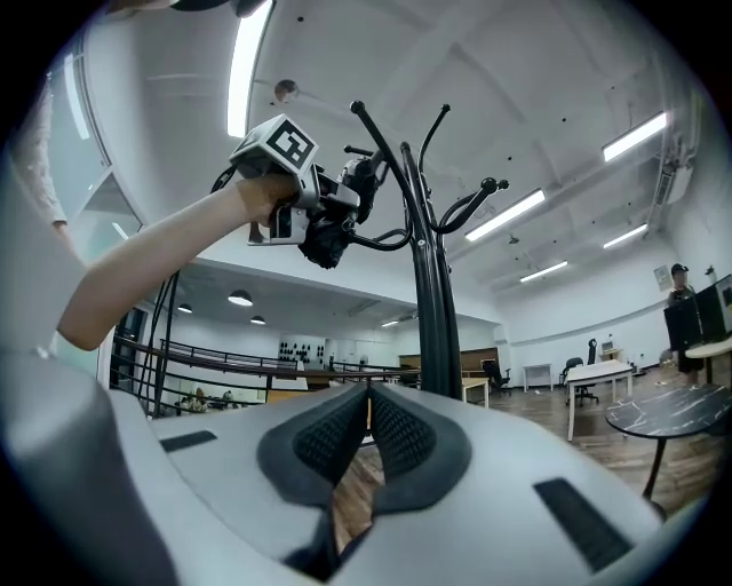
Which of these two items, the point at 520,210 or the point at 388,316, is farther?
the point at 388,316

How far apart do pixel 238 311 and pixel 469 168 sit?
244.20 inches

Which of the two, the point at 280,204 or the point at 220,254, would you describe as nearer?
the point at 280,204

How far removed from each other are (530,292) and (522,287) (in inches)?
11.57

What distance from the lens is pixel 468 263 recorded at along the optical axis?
12.672ft

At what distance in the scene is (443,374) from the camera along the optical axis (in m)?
0.195

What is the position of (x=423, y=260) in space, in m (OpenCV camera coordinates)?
(0.084, -0.053, 0.255)

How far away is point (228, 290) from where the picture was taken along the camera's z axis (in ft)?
13.879

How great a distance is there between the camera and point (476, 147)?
1722mm

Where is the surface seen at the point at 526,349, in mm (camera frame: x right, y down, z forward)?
(4522, 1573, 3810)

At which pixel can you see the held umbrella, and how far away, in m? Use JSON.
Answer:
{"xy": [327, 234], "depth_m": 0.259}

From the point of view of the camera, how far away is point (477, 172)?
205.9 cm

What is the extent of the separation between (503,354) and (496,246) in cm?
333.1

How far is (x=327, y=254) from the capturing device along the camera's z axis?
273 mm

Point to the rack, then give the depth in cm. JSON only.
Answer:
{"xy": [432, 299], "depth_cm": 23.5}

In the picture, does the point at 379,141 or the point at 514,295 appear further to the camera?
the point at 514,295

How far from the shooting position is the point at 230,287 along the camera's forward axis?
425.6cm

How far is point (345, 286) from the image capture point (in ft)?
8.113

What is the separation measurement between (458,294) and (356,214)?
4.159m
